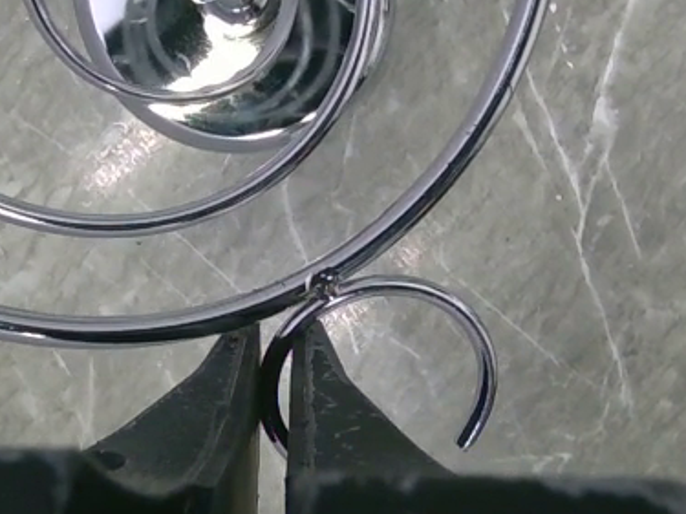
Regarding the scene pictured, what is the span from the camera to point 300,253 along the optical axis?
37.3 centimetres

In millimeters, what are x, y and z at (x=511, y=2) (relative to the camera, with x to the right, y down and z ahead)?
(82, -125, 352)

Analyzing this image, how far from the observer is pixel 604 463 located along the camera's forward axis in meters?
0.42

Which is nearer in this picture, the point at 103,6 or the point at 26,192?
the point at 103,6

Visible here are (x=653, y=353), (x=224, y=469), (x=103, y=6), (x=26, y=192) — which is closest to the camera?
(x=224, y=469)

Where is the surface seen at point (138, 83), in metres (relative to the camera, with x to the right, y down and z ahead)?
(-0.097, -0.082, 0.335)

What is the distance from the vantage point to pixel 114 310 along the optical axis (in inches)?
14.51

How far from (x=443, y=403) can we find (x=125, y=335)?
28.8 centimetres

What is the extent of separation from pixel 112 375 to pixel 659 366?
0.30 metres

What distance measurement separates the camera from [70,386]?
0.38 m

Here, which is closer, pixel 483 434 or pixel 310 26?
pixel 310 26

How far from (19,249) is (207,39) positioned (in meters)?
0.14

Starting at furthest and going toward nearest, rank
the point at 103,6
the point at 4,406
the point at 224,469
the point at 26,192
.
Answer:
the point at 4,406, the point at 26,192, the point at 103,6, the point at 224,469

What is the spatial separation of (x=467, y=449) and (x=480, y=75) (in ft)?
0.68

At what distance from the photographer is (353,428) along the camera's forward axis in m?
0.09

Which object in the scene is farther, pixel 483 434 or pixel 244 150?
pixel 483 434

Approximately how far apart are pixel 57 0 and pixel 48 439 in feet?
0.75

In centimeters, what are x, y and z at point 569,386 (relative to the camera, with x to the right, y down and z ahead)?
(12.8, 7.3, 41.0)

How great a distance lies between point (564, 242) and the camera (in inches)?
15.25

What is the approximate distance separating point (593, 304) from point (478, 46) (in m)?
0.15

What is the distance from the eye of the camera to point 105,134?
34.6 cm

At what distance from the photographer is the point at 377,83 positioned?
35.5cm

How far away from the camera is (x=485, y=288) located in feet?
1.28
